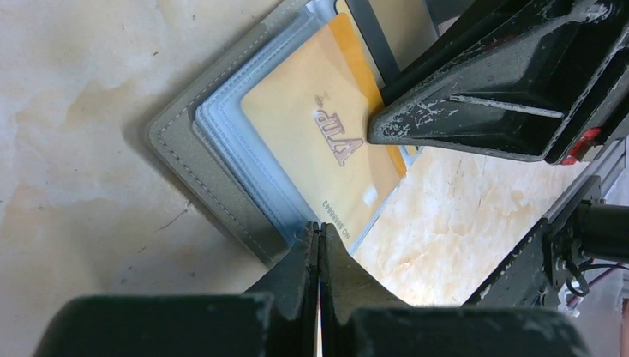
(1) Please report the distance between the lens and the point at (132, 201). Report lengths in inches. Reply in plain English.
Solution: The point at (132, 201) appears at a camera distance of 4.4in.
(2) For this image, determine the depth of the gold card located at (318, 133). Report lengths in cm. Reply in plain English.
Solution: The depth of the gold card located at (318, 133) is 14.3cm.
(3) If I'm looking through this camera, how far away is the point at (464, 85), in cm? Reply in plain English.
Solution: The point at (464, 85) is at a depth of 14.8cm.
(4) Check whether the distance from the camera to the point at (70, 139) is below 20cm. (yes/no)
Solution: yes
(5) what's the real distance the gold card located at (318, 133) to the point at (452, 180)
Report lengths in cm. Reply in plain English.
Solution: The straight-line distance between the gold card located at (318, 133) and the point at (452, 180) is 13.2cm.
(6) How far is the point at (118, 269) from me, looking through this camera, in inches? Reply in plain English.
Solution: The range from the camera to the point at (118, 269) is 4.3in.
